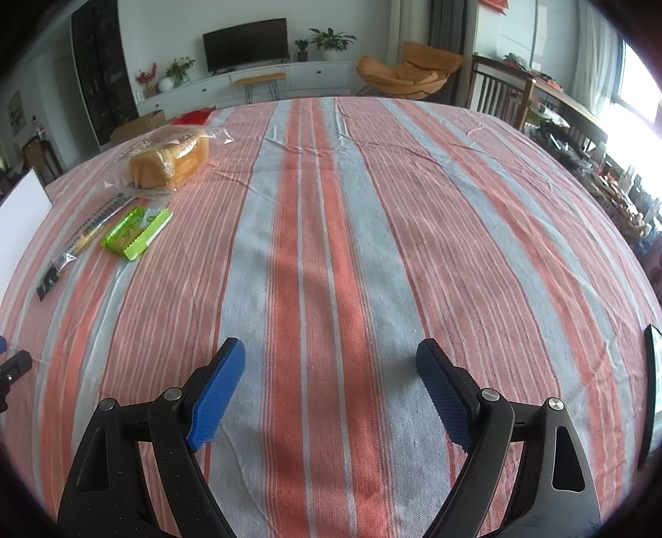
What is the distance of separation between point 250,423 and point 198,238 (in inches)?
5.15

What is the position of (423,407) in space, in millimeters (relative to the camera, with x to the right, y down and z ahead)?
(43, 60, 98)

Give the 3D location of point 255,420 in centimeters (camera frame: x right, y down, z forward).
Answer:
(-3.2, 6.4, 9.6)

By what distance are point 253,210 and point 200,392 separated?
144 mm

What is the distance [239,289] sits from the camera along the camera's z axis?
13.9cm

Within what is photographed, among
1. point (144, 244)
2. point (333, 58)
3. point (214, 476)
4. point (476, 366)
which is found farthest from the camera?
point (333, 58)

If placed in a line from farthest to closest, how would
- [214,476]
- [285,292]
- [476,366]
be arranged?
[285,292] > [476,366] > [214,476]

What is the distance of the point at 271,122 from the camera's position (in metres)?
0.31

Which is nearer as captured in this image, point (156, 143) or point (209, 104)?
point (156, 143)

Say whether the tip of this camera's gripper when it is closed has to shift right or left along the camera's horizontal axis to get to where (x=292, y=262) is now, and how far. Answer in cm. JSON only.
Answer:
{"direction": "left", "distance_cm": 2.2}

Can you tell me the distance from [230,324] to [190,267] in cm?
5.5

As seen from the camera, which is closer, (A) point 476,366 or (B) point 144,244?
(A) point 476,366

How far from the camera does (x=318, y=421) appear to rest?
9.7 cm

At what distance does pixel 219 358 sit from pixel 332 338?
54mm

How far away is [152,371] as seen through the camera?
10.7 cm

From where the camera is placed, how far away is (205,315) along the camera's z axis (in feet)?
0.42

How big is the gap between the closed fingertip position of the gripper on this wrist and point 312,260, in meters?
0.05

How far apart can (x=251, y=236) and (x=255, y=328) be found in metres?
0.07

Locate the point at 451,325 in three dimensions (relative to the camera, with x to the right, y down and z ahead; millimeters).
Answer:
(66, 27, 122)

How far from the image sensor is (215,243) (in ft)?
0.54

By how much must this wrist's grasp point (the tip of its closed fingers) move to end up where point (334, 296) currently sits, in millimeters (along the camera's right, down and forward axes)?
(3, -25, 7)

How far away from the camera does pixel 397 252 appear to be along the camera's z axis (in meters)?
0.15

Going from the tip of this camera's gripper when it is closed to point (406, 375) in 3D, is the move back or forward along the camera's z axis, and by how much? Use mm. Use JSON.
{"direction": "back", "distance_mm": 21}

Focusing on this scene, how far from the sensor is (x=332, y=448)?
0.09 metres

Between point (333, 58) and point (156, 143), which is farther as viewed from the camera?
point (333, 58)

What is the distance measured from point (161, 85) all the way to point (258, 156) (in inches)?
115.67

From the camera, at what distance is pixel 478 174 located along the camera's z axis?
222mm
